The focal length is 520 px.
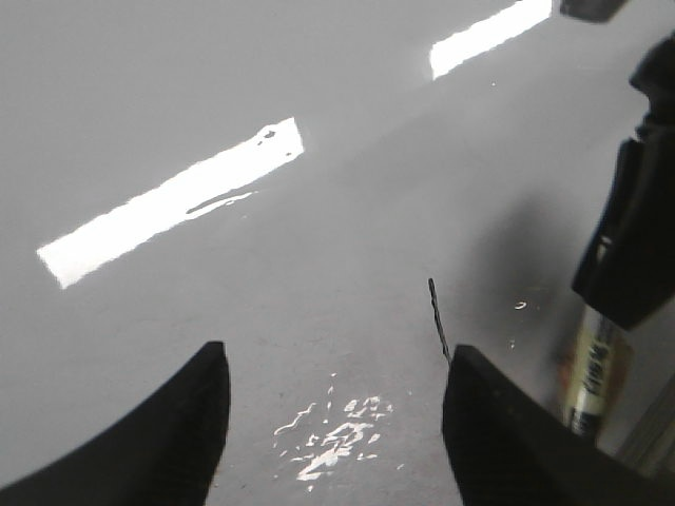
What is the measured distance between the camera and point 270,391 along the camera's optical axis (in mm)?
227

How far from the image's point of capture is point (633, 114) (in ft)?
1.197

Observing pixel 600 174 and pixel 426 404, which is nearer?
pixel 426 404

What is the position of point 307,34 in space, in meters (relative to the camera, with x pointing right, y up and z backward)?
(-0.018, 0.119, -0.313)

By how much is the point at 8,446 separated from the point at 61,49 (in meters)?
0.184

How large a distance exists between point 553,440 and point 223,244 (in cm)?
19.3

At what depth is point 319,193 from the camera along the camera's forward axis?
0.273 meters

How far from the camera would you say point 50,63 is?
25.7 cm

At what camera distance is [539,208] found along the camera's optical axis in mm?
308

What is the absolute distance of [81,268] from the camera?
0.226 metres

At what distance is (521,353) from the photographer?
0.266 metres

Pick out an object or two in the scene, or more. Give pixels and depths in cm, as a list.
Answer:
- board [159, 104]: 26.6 cm

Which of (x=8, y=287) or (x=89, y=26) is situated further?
(x=89, y=26)

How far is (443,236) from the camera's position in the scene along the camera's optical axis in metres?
0.283

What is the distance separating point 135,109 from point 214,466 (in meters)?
0.206

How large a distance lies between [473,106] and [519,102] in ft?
0.117

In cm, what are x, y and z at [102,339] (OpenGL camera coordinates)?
(-9.8, -4.5, -21.8)
